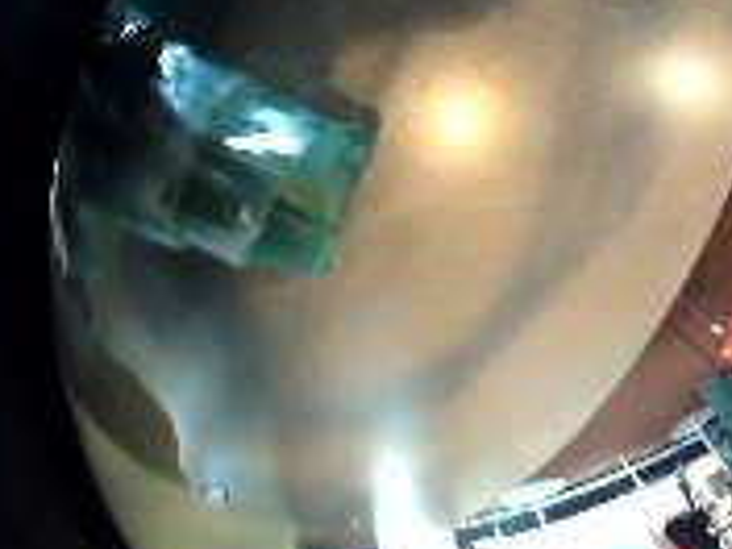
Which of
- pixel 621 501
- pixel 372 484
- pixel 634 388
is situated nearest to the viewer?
pixel 372 484

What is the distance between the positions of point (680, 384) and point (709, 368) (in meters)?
0.261

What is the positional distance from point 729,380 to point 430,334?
8.271 feet

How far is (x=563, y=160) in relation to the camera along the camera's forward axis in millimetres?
56

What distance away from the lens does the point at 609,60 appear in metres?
0.041

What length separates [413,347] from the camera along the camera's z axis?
0.313 ft

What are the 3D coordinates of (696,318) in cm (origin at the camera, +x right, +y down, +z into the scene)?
(142.8, 25.9, 87.3)

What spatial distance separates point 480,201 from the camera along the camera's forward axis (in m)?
0.066

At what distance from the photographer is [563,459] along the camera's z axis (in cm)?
184.1

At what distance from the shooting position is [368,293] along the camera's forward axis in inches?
3.38

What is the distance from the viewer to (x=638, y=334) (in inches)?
3.31

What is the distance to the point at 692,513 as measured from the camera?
1168 millimetres

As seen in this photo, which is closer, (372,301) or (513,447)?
(372,301)

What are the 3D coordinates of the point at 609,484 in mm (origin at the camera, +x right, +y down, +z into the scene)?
(1780, 2050, 2001)

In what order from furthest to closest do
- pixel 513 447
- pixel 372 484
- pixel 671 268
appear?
pixel 372 484 > pixel 513 447 > pixel 671 268

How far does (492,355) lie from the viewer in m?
0.095

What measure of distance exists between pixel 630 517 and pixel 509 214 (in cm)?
336.8

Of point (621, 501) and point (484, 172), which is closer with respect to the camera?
point (484, 172)

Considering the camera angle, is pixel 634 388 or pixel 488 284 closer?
pixel 488 284

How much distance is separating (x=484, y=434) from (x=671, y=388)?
2.221m

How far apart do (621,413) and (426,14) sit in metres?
2.241

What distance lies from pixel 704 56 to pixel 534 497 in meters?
3.081

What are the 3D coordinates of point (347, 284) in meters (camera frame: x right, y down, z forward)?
(-0.005, 0.002, 0.085)
